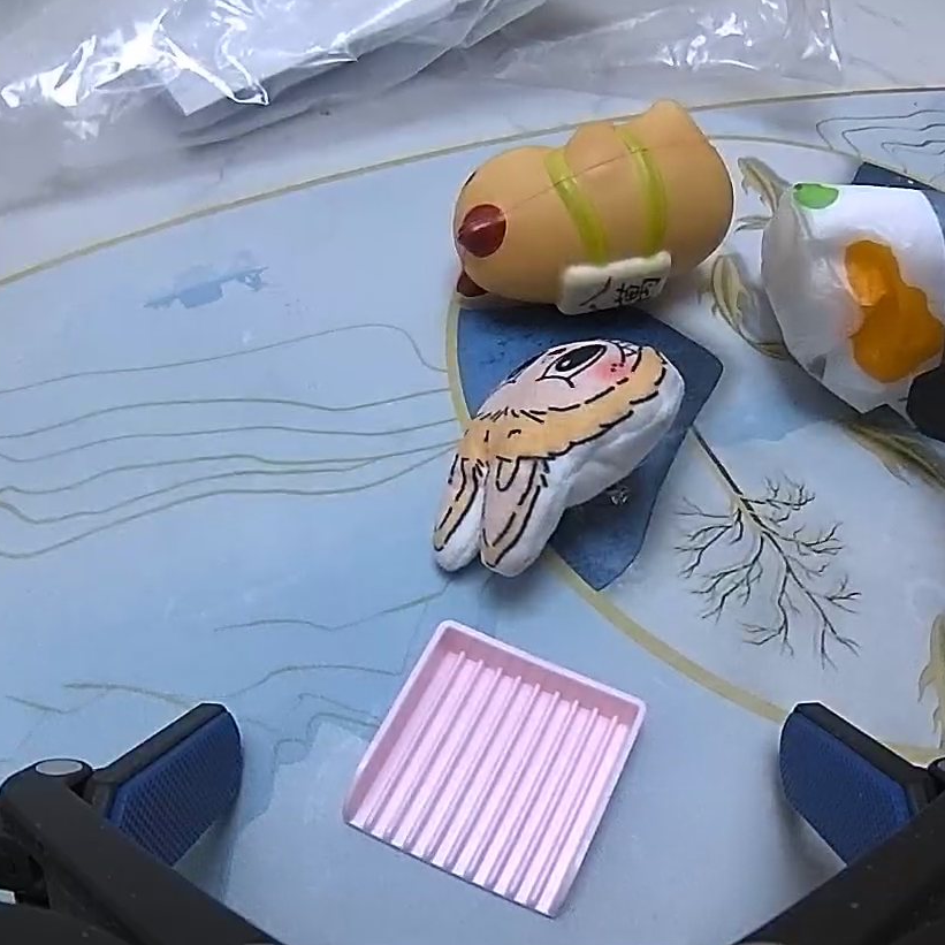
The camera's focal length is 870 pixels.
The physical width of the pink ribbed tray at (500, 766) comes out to 4 cm.
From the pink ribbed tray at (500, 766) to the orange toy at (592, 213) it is 13 cm.
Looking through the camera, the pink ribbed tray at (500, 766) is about 15 cm away.
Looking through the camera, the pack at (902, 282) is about 18 cm away.
